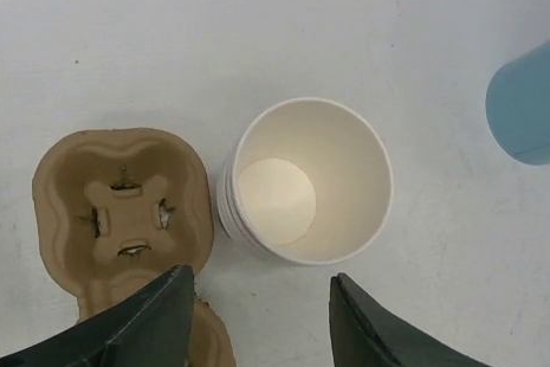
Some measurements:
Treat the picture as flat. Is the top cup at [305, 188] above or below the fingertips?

Above

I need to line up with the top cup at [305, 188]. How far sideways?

Right: 24 millimetres

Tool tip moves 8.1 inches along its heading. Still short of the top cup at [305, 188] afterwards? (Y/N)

N

